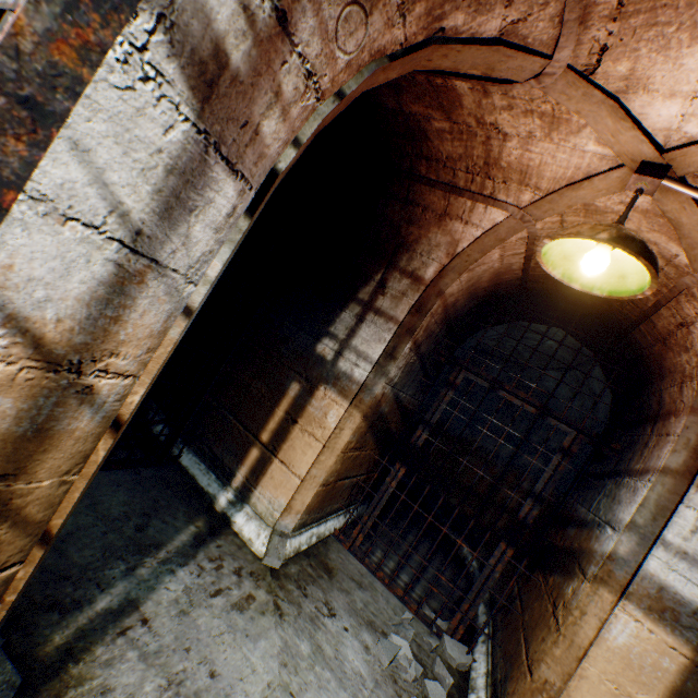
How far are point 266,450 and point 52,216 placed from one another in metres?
2.47

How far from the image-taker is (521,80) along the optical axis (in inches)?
53.7

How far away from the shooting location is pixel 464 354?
6.93 m

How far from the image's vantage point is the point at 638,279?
4.95 feet

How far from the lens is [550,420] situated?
3045mm

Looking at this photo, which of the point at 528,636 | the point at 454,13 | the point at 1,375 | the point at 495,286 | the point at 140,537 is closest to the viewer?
the point at 1,375

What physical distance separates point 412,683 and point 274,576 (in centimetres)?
116

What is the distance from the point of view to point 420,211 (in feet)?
8.52

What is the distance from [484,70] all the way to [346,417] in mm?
2188

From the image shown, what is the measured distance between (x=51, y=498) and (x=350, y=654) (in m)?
2.18

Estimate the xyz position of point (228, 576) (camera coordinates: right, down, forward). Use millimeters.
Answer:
(-788, 1488, 2283)

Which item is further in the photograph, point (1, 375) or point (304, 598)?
point (304, 598)

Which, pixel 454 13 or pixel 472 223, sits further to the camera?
pixel 472 223

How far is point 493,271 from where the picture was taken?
2.76m

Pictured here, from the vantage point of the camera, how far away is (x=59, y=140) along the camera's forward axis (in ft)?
2.15

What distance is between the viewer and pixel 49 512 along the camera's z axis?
1.03 m

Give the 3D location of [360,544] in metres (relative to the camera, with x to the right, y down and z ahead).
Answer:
(0.12, 2.06, 3.67)

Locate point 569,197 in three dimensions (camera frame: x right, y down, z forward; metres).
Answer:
(1.22, -0.83, 1.92)

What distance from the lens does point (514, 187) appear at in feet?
6.81

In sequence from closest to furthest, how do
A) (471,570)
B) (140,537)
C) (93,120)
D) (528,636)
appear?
(93,120) < (140,537) < (528,636) < (471,570)

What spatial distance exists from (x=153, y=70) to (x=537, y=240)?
2.36m

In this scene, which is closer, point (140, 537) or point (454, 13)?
point (454, 13)

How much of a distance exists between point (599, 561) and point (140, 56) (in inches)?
118
